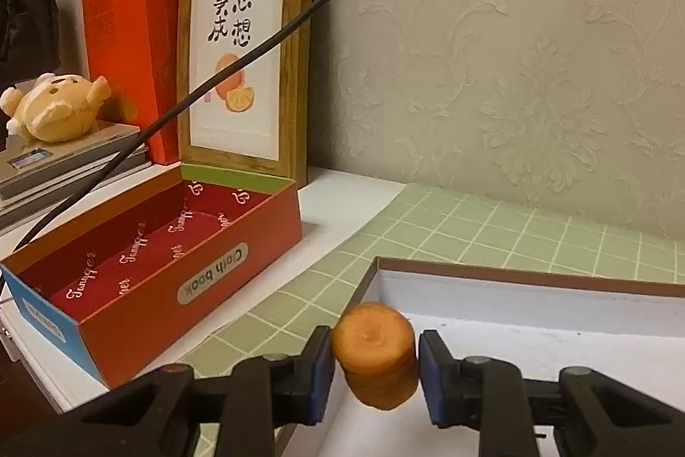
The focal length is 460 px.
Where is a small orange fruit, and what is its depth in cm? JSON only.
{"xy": [376, 355], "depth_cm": 14.5}
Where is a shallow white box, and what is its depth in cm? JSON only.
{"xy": [607, 300], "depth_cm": 29.1}
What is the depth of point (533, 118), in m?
0.47
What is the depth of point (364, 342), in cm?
14.9
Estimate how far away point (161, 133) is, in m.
0.66
